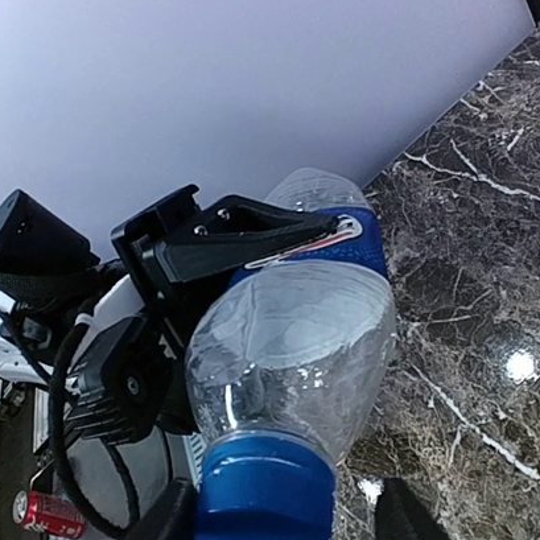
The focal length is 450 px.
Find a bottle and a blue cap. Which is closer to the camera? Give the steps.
Bottle: at (289, 355), depth ≈ 12.0 cm
Blue cap: at (266, 507), depth ≈ 7.7 cm
Depths: 7.7 < 12.0
Answer: blue cap
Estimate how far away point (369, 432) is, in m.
0.43
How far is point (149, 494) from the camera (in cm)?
56.2
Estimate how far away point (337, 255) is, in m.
0.18
